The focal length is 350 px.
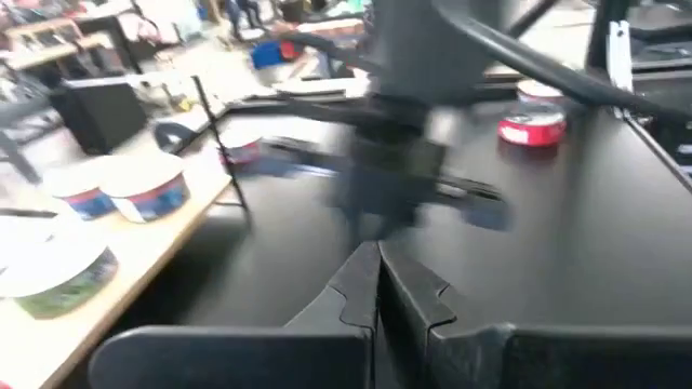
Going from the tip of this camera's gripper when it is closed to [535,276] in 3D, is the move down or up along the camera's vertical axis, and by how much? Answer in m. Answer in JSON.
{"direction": "down", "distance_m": 0.050}

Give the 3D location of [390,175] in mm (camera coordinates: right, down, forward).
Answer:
(23, -12, 188)

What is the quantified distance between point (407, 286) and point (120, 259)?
0.373 metres

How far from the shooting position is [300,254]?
1.253ft

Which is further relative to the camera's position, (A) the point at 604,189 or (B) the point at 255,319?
(A) the point at 604,189

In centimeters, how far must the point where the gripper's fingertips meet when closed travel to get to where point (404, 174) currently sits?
9.1

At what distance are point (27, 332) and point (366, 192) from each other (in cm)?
31.5

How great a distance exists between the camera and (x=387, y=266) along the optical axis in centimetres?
8.7

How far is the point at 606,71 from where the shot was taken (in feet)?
1.833

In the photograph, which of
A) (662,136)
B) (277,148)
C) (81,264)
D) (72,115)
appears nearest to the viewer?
(277,148)

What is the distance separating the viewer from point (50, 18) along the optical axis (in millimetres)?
3164

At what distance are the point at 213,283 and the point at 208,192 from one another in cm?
12.5

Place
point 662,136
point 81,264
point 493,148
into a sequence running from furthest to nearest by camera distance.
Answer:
point 662,136 → point 493,148 → point 81,264

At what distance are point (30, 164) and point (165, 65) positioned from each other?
195.8cm

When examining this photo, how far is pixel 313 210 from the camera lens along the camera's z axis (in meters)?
0.444

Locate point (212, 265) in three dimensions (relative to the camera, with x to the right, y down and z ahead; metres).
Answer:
(-0.151, 0.074, 0.389)

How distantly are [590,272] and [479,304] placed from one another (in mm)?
105

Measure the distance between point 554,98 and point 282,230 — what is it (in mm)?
440

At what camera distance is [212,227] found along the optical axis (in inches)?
17.66

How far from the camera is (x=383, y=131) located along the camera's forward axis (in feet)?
0.706

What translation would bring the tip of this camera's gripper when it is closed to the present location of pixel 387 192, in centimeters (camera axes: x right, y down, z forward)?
(1.2, -2.2, 8.3)

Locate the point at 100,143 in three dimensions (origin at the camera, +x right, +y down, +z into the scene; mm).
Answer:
(-2235, -499, 3127)

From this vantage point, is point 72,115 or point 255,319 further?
point 72,115

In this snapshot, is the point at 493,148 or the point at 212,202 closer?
the point at 212,202

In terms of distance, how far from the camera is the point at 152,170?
1.356 ft

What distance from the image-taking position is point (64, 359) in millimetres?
265

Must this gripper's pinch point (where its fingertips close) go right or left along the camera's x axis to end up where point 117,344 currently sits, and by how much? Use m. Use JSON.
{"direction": "left", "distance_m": 0.033}
